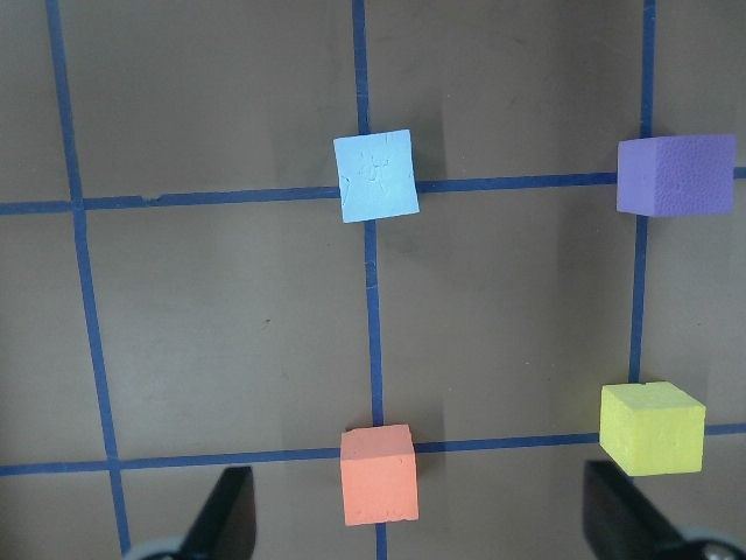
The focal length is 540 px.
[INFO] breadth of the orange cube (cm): 6.2
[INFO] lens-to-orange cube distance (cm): 44.4
